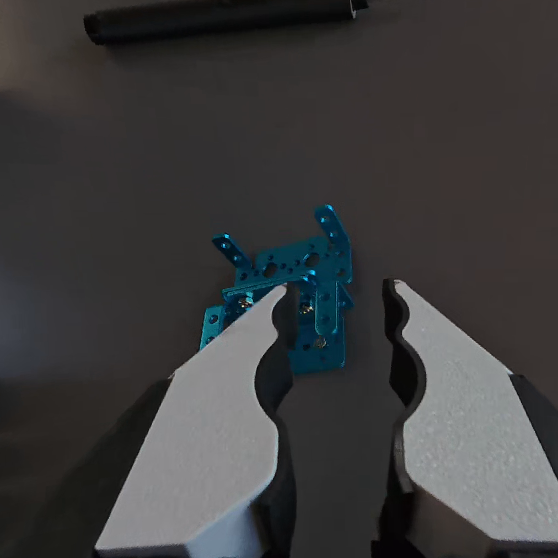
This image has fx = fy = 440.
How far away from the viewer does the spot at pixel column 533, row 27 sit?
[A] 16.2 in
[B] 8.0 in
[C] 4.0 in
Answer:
B
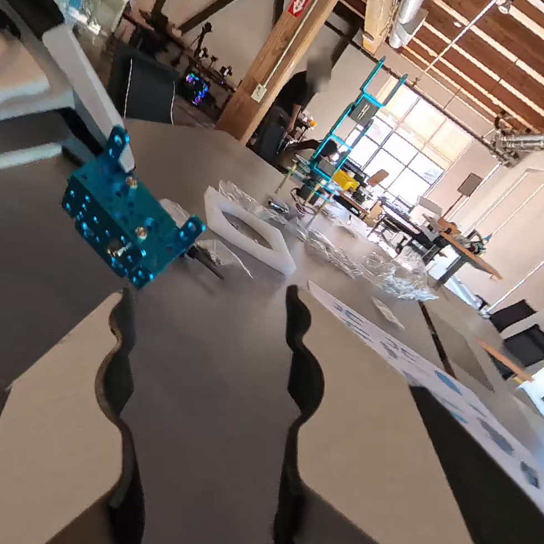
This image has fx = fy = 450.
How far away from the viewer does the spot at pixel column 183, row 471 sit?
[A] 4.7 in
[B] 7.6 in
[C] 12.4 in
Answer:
B
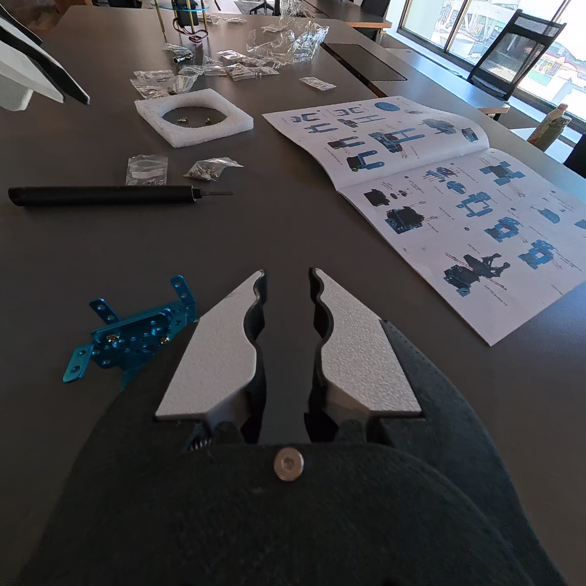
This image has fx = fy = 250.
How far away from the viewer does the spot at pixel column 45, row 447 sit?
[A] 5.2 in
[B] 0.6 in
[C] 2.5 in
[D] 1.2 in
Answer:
A
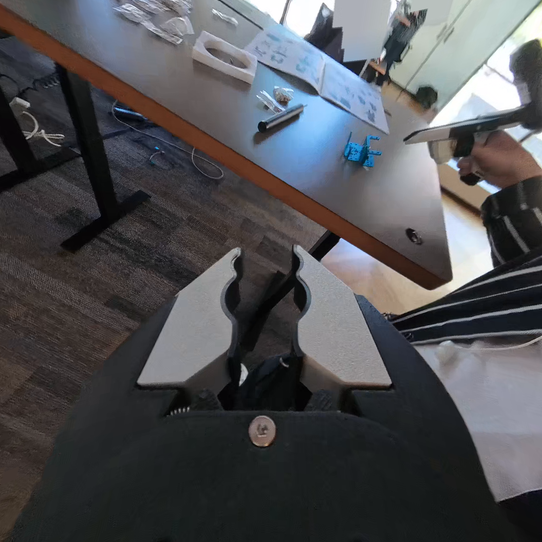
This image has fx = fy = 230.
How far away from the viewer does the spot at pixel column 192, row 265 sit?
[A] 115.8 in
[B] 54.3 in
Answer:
B
